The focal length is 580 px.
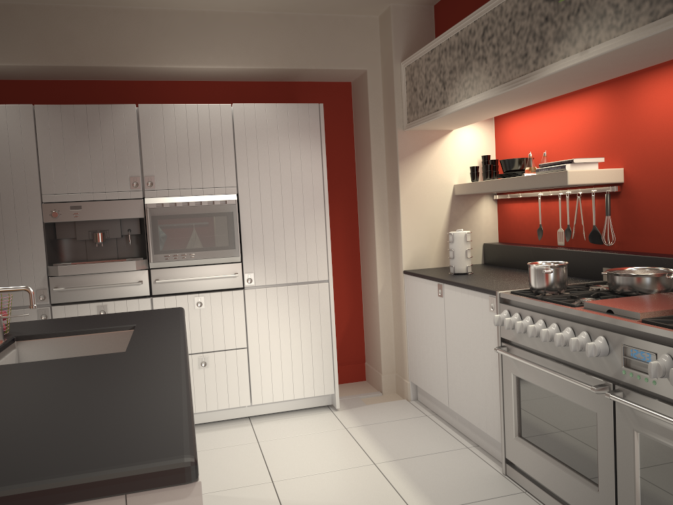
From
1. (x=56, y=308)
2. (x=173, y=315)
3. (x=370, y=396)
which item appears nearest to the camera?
(x=173, y=315)

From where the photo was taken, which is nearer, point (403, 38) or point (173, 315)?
point (173, 315)

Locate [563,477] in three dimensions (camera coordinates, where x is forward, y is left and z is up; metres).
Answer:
(2.69, -1.05, -1.05)

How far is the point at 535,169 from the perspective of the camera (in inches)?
148

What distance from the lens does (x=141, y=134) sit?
3.89 m

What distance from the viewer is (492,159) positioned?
4.62 metres

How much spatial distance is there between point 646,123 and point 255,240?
2.52m

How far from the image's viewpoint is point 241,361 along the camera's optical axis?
4136mm

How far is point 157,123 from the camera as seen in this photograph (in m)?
3.91

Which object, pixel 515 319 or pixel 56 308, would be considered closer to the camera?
pixel 515 319

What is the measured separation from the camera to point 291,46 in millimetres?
4423

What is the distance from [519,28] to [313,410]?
2.96 metres

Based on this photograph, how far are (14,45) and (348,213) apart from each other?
2.75 m

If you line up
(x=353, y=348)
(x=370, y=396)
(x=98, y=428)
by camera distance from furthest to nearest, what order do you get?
1. (x=353, y=348)
2. (x=370, y=396)
3. (x=98, y=428)

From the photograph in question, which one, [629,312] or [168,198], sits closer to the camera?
[629,312]

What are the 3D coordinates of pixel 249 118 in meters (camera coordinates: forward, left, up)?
(4.07, 0.61, 0.91)

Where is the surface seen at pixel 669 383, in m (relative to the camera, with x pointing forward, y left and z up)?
(2.06, -1.18, -0.48)

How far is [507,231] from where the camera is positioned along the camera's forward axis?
4538 millimetres

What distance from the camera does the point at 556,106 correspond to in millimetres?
3856

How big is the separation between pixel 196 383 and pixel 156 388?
2.56 metres

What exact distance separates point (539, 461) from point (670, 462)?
0.85 metres

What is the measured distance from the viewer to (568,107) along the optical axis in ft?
12.3

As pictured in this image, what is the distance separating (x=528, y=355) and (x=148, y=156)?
2.69 metres
